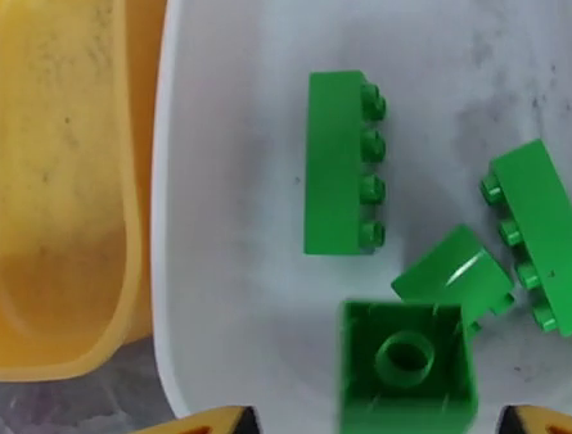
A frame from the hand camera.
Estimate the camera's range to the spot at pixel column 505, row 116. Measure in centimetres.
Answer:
19.4 centimeters
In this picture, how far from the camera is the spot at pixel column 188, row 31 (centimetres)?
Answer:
17.7 centimeters
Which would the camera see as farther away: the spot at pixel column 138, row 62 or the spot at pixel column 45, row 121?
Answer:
the spot at pixel column 45, row 121
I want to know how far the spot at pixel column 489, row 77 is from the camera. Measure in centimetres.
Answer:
19.7 centimeters
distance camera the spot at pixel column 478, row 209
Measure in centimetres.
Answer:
19.5 centimeters
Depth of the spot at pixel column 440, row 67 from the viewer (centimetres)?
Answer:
20.4 centimeters
